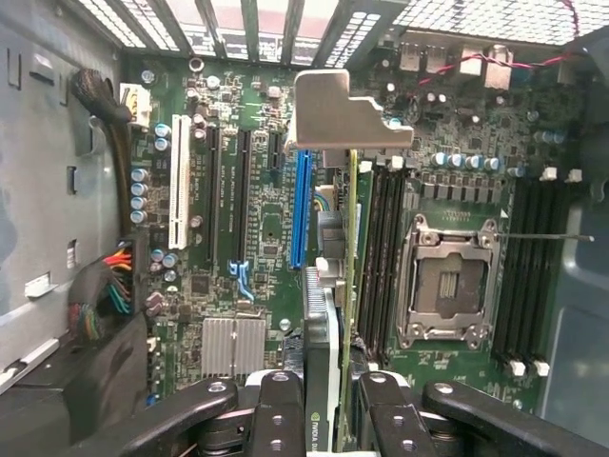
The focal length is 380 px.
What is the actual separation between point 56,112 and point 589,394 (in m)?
0.370

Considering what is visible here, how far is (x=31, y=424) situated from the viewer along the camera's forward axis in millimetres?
138

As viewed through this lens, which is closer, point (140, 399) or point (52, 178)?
point (52, 178)

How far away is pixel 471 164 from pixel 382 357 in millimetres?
154

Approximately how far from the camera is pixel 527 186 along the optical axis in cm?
27.3

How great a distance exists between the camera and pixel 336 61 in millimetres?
229

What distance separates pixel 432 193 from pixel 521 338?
138 millimetres

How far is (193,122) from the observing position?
0.809 ft

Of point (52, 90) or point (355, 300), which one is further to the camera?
point (355, 300)

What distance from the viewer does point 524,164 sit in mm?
275

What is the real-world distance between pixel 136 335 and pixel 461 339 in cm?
23.1

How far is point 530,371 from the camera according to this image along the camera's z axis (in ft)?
0.927

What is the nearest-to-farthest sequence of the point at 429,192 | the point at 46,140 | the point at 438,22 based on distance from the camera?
the point at 46,140 → the point at 438,22 → the point at 429,192

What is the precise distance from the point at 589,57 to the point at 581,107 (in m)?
0.052

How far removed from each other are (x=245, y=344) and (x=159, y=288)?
0.072 metres

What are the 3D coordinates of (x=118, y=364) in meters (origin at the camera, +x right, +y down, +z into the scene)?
(-0.098, 0.069, 0.196)

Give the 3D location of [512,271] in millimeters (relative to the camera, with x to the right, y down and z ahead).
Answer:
(159, 30, 284)

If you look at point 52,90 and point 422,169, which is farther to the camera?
point 422,169

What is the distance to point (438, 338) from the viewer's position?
0.285 meters

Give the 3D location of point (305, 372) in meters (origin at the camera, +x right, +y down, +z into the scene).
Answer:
(0.001, 0.046, 0.122)

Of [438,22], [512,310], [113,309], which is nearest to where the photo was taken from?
[438,22]

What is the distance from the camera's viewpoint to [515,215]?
10.99 inches

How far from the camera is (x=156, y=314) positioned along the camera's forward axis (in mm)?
263
